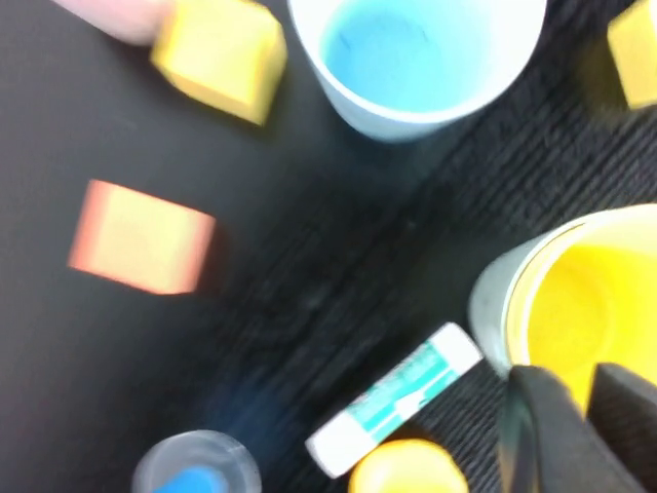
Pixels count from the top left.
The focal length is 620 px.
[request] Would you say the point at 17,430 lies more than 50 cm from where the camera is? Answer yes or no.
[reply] No
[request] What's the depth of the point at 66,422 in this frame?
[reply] 28.3 cm
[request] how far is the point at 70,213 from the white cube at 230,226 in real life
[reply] No white cube in view
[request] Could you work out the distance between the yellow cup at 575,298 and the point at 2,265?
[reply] 25.5 cm
